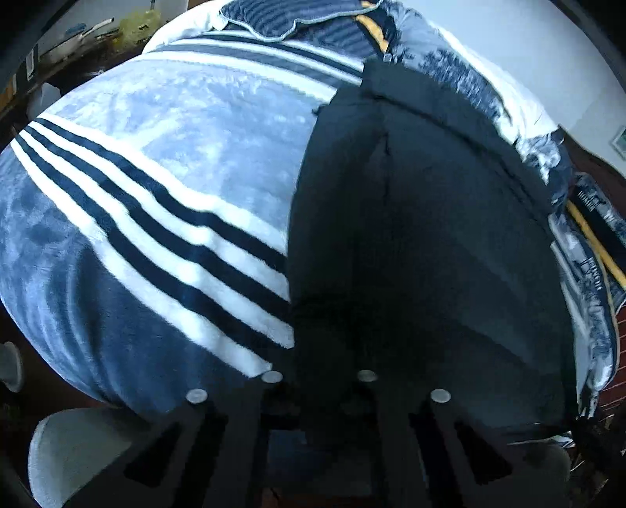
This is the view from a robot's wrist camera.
Question: Quick one: depth of the spot at pixel (125, 350)? (Unit: cm) No need to be exact. Number only.
Answer: 9

Question: which is deeper the spot at pixel (420, 111) or the spot at pixel (247, 329)
Answer: spot at pixel (420, 111)

Question: Which sits further from the lens, the spot at pixel (186, 374) or the spot at pixel (237, 92)?
Answer: spot at pixel (237, 92)

Question: Based on this photo, what's the distance between the spot at pixel (125, 350) and the spot at pixel (166, 200)? (Unit: cm) No need to be exact. Number only.
Answer: 10

Question: What is the distance between the spot at pixel (420, 111) and the spot at pixel (400, 337), measured point to point? (Unit: cm) No need to be exact. Number only.
Answer: 32

